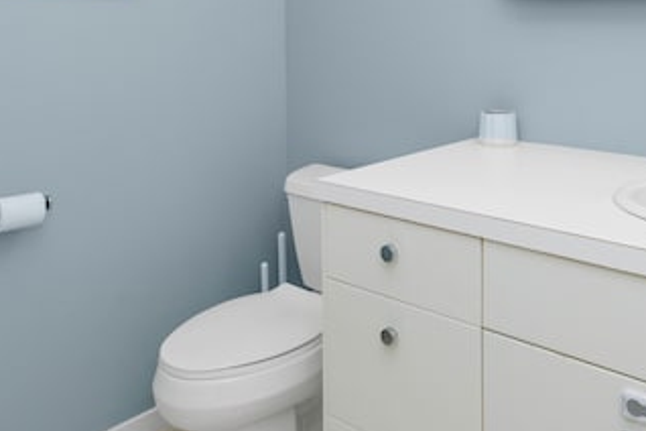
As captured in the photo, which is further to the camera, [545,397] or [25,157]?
[25,157]

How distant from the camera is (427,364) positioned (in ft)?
4.40

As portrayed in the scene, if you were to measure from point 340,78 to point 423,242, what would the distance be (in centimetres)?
112

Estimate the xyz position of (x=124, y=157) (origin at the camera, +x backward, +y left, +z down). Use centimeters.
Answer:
(-212, 56, -17)

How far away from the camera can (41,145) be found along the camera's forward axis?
194 cm

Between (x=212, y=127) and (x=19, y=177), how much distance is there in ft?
2.03

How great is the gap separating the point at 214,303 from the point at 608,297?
61.4 inches

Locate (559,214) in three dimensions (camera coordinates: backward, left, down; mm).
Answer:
(-1192, -399, -2)

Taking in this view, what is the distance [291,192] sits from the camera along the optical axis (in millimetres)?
2132

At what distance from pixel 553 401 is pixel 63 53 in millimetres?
1506

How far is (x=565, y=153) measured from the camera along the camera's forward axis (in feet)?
5.62

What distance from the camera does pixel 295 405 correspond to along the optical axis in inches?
73.9

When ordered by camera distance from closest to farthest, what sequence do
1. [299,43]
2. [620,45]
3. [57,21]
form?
[620,45] < [57,21] < [299,43]

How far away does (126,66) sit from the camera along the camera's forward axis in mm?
2091

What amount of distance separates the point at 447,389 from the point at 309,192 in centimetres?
90

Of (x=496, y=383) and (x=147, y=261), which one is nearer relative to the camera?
(x=496, y=383)

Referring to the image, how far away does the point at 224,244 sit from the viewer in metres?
2.42

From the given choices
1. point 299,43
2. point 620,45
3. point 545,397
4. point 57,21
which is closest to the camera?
point 545,397

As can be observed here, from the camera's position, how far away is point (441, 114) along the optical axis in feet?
6.67

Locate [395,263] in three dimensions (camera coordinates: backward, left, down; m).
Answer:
(-1.37, -0.14, 0.09)

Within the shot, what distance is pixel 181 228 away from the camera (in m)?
2.30

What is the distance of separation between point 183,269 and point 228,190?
0.30 meters
